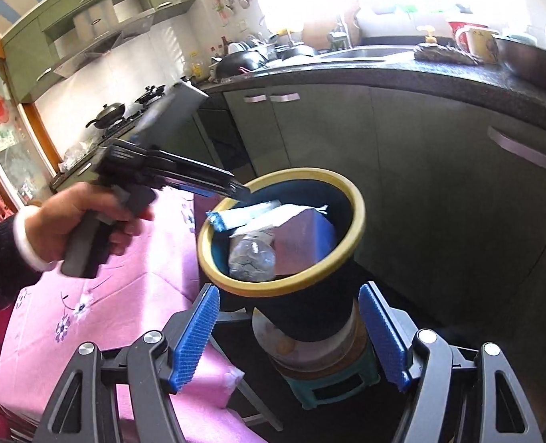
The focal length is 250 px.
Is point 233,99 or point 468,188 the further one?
point 233,99

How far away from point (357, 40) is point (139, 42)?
2.016 metres

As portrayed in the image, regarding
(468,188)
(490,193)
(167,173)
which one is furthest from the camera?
(468,188)

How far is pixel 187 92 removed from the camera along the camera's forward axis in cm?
20.3

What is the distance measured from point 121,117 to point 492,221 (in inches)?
90.46

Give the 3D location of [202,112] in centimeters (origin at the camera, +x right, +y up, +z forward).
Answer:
(-45.3, 69.8, 142.0)

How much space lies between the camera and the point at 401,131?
15.44 inches

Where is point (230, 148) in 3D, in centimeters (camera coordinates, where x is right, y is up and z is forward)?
(-25.2, 42.8, 138.7)

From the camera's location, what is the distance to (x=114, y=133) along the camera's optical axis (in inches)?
59.69

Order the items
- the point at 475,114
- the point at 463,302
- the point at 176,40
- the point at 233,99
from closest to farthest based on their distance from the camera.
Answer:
the point at 475,114, the point at 463,302, the point at 233,99, the point at 176,40

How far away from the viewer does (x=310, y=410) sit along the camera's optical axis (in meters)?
0.610

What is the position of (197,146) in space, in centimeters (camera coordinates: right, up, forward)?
(-61.3, 60.8, 186.7)

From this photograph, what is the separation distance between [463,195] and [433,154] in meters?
0.093

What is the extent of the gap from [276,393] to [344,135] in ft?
2.691

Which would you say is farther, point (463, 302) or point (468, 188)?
point (463, 302)

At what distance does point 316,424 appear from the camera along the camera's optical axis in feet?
1.860

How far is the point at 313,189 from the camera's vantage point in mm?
386

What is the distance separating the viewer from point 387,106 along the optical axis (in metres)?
0.383

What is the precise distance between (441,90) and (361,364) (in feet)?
1.875

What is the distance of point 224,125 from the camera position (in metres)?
1.241

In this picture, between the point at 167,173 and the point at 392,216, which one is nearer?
the point at 167,173

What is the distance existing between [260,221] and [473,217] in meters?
0.383

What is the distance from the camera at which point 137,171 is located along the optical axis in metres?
0.179
